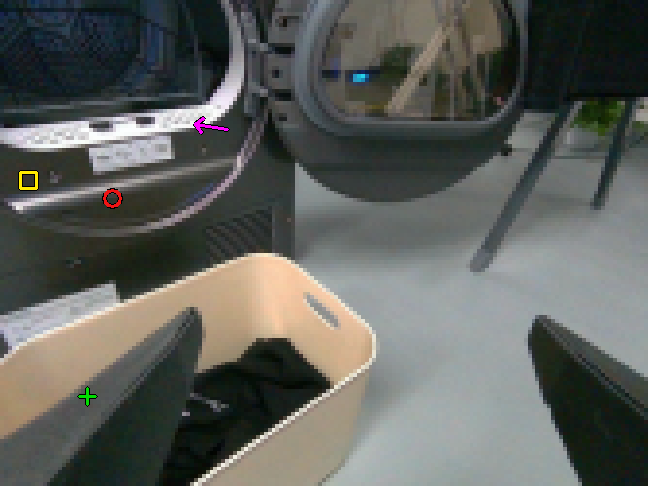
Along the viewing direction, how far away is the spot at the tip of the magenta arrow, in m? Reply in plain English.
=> Approximately 0.662 m.
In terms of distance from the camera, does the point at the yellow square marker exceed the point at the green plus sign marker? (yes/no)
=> Yes
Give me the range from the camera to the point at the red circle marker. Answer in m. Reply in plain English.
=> The camera is 0.608 m from the point at the red circle marker.
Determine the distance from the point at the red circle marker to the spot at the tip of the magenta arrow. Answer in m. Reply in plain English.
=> Just about 0.178 m.
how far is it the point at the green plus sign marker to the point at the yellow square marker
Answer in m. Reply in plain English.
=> Around 0.595 m.
